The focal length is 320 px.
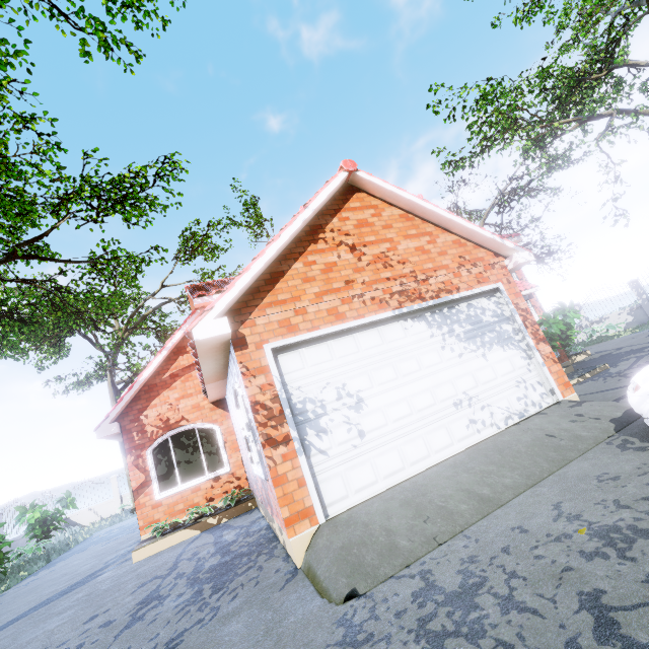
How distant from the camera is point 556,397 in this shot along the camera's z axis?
6273 mm

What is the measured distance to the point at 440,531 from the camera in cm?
356

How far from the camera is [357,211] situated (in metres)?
6.41

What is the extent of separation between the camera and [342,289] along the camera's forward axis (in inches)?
223

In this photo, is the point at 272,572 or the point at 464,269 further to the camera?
the point at 464,269

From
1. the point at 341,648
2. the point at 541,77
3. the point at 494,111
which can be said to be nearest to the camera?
the point at 341,648

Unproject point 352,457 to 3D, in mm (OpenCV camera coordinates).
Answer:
(414, 1981, 4820)

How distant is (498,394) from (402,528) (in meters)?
3.38

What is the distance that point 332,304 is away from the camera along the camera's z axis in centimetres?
550

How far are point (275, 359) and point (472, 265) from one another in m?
4.60

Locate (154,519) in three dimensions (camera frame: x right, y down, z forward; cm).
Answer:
(-450, 517, 860)

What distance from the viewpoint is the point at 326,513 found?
4.45 m

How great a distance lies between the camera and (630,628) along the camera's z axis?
1.81 metres

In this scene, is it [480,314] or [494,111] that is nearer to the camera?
[480,314]

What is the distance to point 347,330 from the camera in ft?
18.2

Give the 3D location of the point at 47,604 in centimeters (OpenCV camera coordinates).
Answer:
(-569, 575, 666)

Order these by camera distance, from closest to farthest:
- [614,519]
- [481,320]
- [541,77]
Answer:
1. [614,519]
2. [481,320]
3. [541,77]

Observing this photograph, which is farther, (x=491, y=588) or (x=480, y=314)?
(x=480, y=314)

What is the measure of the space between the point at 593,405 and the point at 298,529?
5.30 m

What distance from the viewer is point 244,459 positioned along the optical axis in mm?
8742

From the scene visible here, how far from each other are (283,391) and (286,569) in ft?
7.33

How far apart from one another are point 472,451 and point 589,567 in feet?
9.19

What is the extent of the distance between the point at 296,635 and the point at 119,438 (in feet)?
31.1
